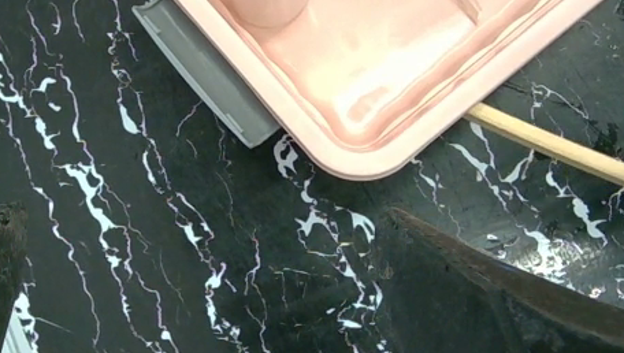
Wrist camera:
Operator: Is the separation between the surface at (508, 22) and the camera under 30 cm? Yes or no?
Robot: no
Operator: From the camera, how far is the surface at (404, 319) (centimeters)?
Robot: 13.7 cm
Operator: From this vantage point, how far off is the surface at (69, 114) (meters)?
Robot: 0.448 m
